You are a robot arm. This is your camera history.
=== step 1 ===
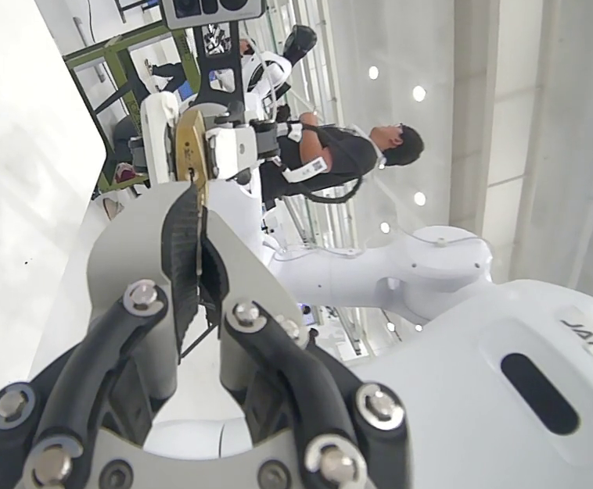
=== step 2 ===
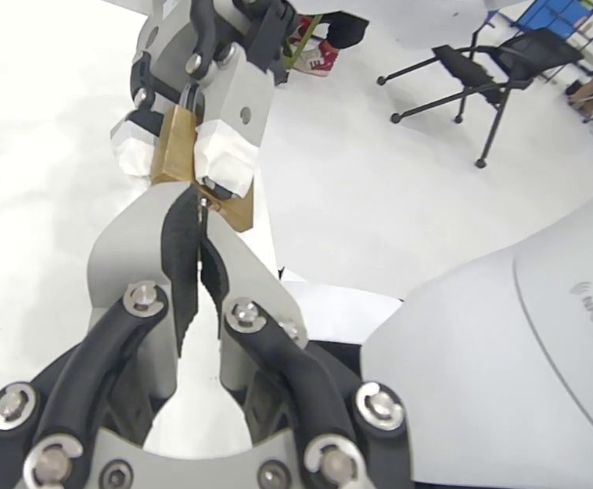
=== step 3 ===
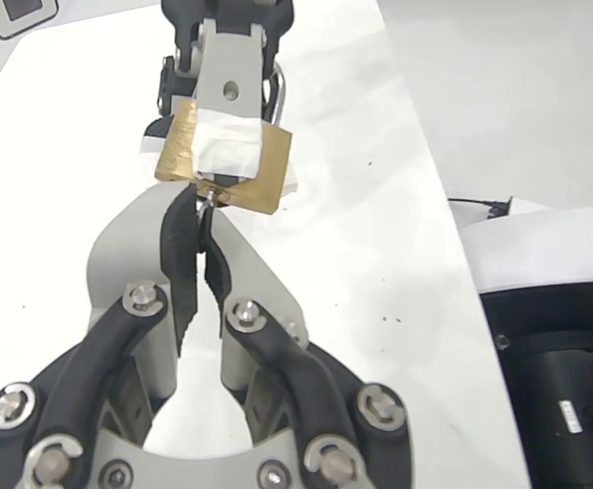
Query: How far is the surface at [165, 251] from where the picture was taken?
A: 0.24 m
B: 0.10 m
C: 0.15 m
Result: B
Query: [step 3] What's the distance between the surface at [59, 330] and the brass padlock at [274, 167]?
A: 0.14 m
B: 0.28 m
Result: B
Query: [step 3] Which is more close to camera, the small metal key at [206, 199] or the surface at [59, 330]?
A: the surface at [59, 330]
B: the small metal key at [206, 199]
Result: B
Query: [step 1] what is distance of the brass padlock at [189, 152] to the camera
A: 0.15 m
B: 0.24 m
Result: A
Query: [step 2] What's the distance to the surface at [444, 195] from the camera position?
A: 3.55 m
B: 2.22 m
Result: B
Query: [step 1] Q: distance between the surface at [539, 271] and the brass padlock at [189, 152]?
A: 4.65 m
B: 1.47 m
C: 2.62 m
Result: A
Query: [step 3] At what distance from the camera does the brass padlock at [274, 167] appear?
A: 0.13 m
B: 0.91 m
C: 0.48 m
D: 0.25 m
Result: A
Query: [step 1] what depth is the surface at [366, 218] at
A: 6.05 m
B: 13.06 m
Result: A
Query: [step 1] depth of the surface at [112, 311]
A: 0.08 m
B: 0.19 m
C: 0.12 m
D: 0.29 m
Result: A
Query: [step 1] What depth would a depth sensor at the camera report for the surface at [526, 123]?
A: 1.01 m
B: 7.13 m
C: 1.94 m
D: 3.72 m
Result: D
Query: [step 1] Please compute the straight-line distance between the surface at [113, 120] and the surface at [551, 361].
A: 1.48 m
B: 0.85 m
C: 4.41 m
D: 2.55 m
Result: D
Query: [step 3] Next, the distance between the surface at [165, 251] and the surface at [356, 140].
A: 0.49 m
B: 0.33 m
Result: B
